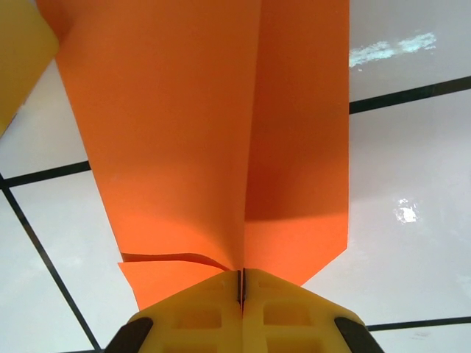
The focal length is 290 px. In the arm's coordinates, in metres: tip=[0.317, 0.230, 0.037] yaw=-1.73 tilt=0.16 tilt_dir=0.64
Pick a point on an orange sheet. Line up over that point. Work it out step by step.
Orange sheet: pixel (164, 76)
Spot straight below the gripper: (247, 249)
Gap right in the image ≈ -0.025 m
Gap up in the image ≈ 0.064 m
Image right, in the arm's axes = (cos(yaw), sin(yaw)) = (cos(-1.73), sin(-1.73)) = (-0.159, -0.987)
Image up, in the arm's axes = (-sin(yaw), cos(yaw)) = (0.987, -0.159)
Move = gap right × image right + gap up × image up = -0.025 × (-0.159, -0.987) + 0.064 × (0.987, -0.159) = (0.067, 0.014) m
New position = tip + move = (0.317, 0.230) + (0.067, 0.014) = (0.384, 0.244) m
Length of the move = √(0.067² + 0.014²) = 0.068 m
Lined up to begin with (within 0.02 m)? 0.068 ≥ 0.02, so no
